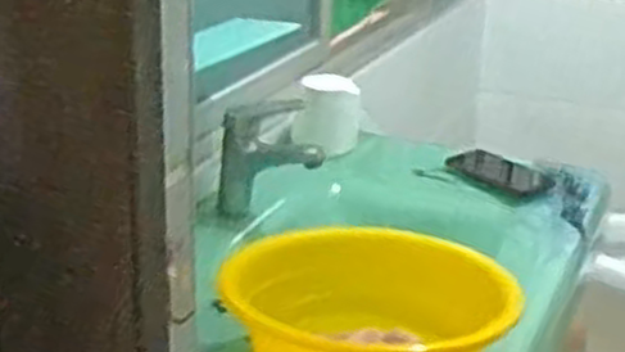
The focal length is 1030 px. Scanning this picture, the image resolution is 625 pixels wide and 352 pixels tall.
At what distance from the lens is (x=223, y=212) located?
1375mm

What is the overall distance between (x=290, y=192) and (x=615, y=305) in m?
1.224

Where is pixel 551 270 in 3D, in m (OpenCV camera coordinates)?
(0.293, 0.116, 1.283)

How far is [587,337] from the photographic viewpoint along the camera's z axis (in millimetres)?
2415

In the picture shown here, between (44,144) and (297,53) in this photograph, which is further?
(297,53)

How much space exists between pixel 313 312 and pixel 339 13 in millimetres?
1860

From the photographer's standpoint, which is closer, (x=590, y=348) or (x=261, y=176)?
(x=261, y=176)

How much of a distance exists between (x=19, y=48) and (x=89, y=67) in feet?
0.127

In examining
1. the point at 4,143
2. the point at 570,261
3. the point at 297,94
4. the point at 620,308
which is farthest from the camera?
the point at 620,308

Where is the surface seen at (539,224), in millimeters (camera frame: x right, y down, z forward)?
(304, 64, 1398)

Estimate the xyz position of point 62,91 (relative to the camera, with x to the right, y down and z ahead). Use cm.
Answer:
(-11.6, -3.9, 47.1)

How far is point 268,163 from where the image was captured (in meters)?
1.369

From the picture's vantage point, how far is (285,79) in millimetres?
1593

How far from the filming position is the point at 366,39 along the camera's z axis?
6.972 ft

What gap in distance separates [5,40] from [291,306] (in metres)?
0.659

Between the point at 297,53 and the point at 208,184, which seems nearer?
the point at 208,184

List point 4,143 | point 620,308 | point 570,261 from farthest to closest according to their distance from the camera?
point 620,308 > point 570,261 > point 4,143

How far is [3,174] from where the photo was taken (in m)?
0.461

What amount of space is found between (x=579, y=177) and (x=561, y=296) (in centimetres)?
31.5

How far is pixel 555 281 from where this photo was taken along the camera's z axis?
1266mm

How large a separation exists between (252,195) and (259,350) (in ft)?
1.374

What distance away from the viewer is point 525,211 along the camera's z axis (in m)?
1.451

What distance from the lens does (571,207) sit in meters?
1.463
